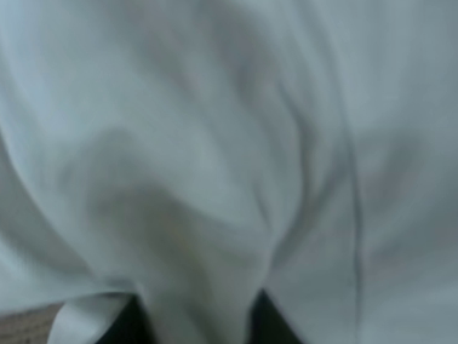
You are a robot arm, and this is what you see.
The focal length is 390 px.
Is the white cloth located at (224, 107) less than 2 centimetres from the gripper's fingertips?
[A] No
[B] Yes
[A] No
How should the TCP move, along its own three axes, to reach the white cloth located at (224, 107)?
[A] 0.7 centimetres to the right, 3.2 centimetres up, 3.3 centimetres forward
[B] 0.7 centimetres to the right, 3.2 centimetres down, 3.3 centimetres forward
[A] 0.7 centimetres to the right, 3.2 centimetres up, 3.3 centimetres forward
